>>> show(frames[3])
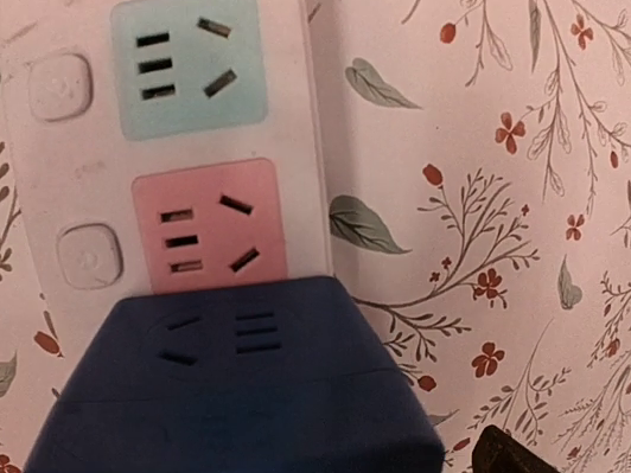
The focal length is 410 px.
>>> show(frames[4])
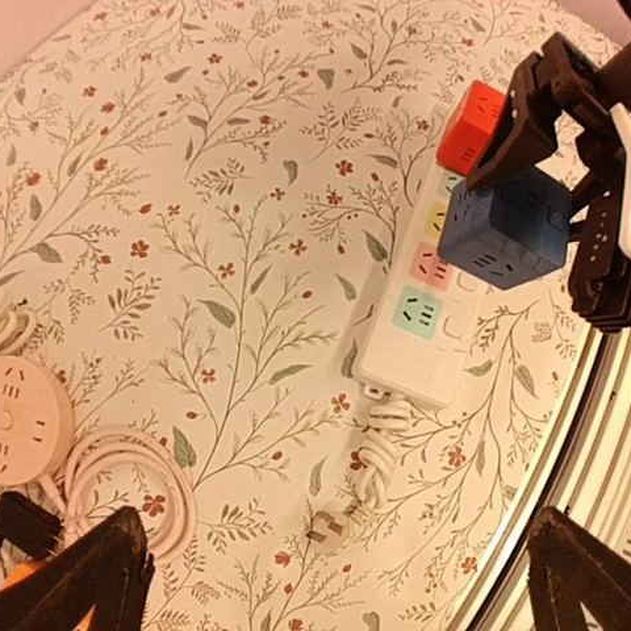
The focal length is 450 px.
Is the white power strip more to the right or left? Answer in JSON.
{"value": "right"}
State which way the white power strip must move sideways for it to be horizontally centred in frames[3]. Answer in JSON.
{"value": "right"}
